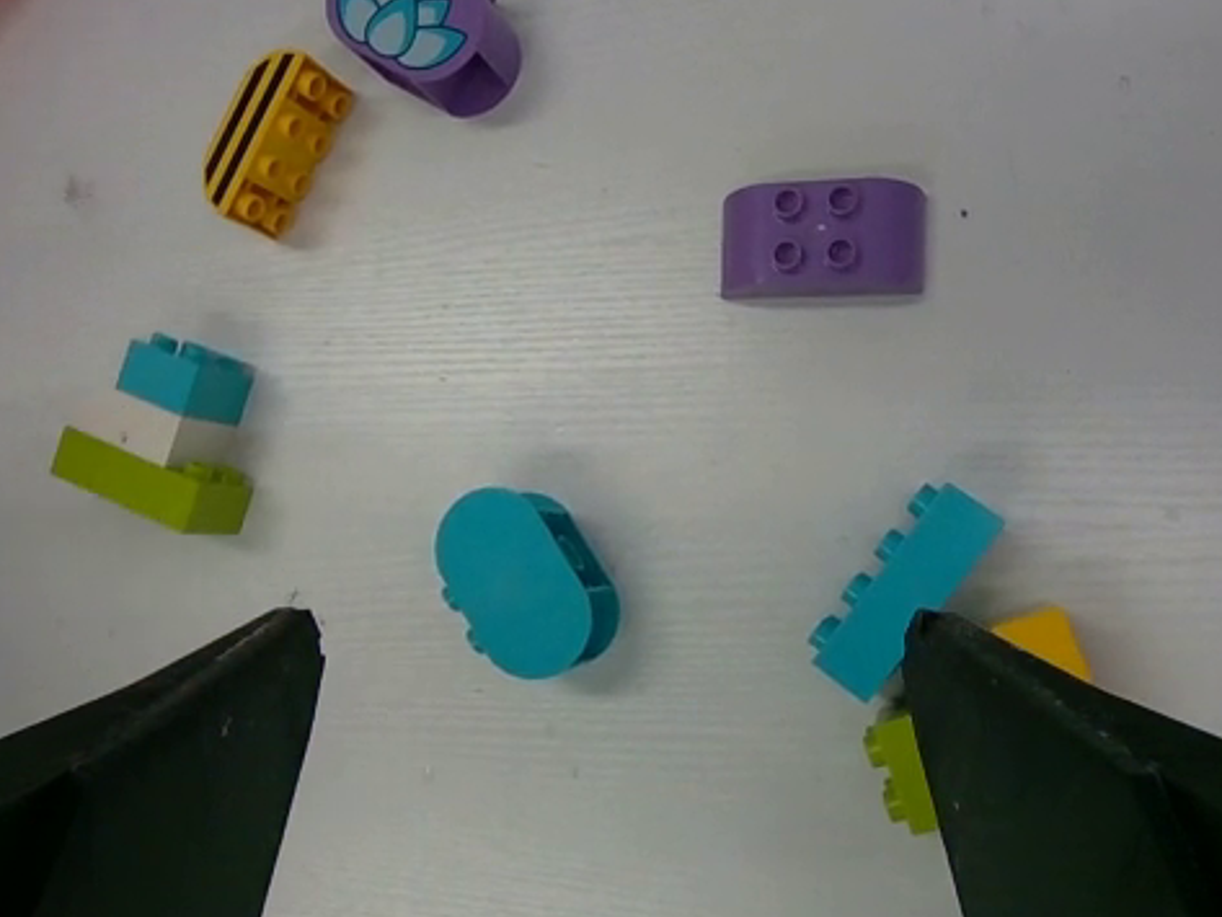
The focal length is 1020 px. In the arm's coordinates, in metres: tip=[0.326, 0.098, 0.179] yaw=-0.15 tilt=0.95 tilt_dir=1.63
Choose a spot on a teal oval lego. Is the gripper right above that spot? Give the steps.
Teal oval lego: at (530, 590)
Spot straight below the gripper: (774, 593)
Offset right in the picture ~ -0.069 m
Offset up in the picture ~ 0.002 m
Picture right, in the arm's axes = (cos(yaw), sin(yaw)) = (cos(-0.15), sin(-0.15)) = (0.989, -0.149)
Picture up, in the arm's axes = (-sin(yaw), cos(yaw)) = (0.149, 0.989)
Move = offset right * picture right + offset up * picture up = -0.069 * (0.989, -0.149) + 0.002 * (0.149, 0.989) = (-0.068, 0.012) m
New position = tip + move = (0.326, 0.098) + (-0.068, 0.012) = (0.258, 0.110) m
Distance to move = sqrt((-0.068)**2 + 0.012**2) = 0.069 m
Lined up (within 0.02 m)? 0.069 >= 0.02, so no
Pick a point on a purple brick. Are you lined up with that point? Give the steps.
Purple brick: at (812, 236)
Spot straight below the gripper: (774, 593)
Offset right in the picture ~ 0.016 m
Offset up in the picture ~ 0.108 m
Picture right, in the arm's axes = (cos(yaw), sin(yaw)) = (cos(-0.15), sin(-0.15)) = (0.989, -0.149)
Picture up, in the arm's axes = (-sin(yaw), cos(yaw)) = (0.149, 0.989)
Move = offset right * picture right + offset up * picture up = 0.016 * (0.989, -0.149) + 0.108 * (0.149, 0.989) = (0.032, 0.104) m
New position = tip + move = (0.326, 0.098) + (0.032, 0.104) = (0.358, 0.202) m
Distance to move = sqrt(0.032**2 + 0.104**2) = 0.109 m
Lined up (within 0.02 m)? 0.109 >= 0.02, so no
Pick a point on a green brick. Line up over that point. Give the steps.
Green brick: at (192, 499)
Spot straight below the gripper: (774, 593)
Offset right in the picture ~ -0.194 m
Offset up in the picture ~ 0.032 m
Picture right, in the arm's axes = (cos(yaw), sin(yaw)) = (cos(-0.15), sin(-0.15)) = (0.989, -0.149)
Picture up, in the arm's axes = (-sin(yaw), cos(yaw)) = (0.149, 0.989)
Move = offset right * picture right + offset up * picture up = -0.194 * (0.989, -0.149) + 0.032 * (0.149, 0.989) = (-0.187, 0.061) m
New position = tip + move = (0.326, 0.098) + (-0.187, 0.061) = (0.139, 0.159) m
Distance to move = sqrt((-0.187)**2 + 0.061**2) = 0.197 m
Lined up already (within 0.02 m)? 0.197 >= 0.02, so no
